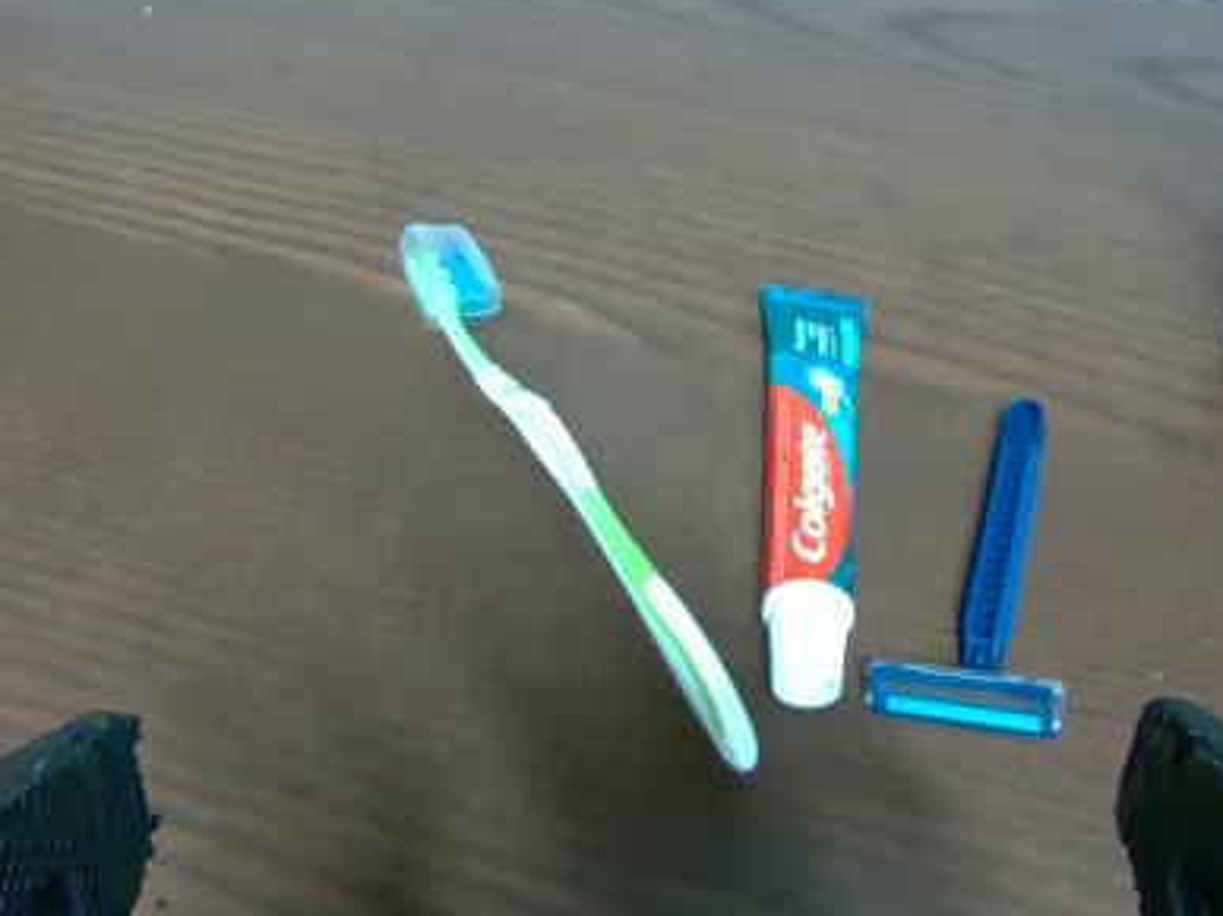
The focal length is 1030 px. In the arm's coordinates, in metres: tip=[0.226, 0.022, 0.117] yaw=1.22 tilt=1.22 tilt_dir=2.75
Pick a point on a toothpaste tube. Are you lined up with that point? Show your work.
Toothpaste tube: pixel (813, 320)
Spot straight below the gripper: below the picture
Offset right in the picture ~ 0.075 m
Offset up in the picture ~ 0.197 m
Picture right, in the arm's axes = (cos(yaw), sin(yaw)) = (cos(1.22), sin(1.22)) = (0.344, 0.939)
Picture up, in the arm's axes = (-sin(yaw), cos(yaw)) = (-0.939, 0.344)
Move = offset right * picture right + offset up * picture up = 0.075 * (0.344, 0.939) + 0.197 * (-0.939, 0.344) = (-0.159, 0.138) m
Target = tip + move = (0.226, 0.022) + (-0.159, 0.138) = (0.067, 0.160) m
Distance to move = sqrt((-0.159)**2 + 0.138**2) = 0.211 m
Lined up (within 0.02 m)? 0.211 >= 0.02, so no
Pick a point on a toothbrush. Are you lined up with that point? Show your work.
Toothbrush: pixel (450, 270)
Spot straight below the gripper: below the picture
Offset right in the picture ~ -0.037 m
Offset up in the picture ~ 0.207 m
Picture right, in the arm's axes = (cos(yaw), sin(yaw)) = (cos(1.22), sin(1.22)) = (0.344, 0.939)
Picture up, in the arm's axes = (-sin(yaw), cos(yaw)) = (-0.939, 0.344)
Move = offset right * picture right + offset up * picture up = -0.037 * (0.344, 0.939) + 0.207 * (-0.939, 0.344) = (-0.207, 0.036) m
Target = tip + move = (0.226, 0.022) + (-0.207, 0.036) = (0.019, 0.058) m
Distance to move = sqrt((-0.207)**2 + 0.036**2) = 0.210 m
Lined up (within 0.02 m)? 0.210 >= 0.02, so no
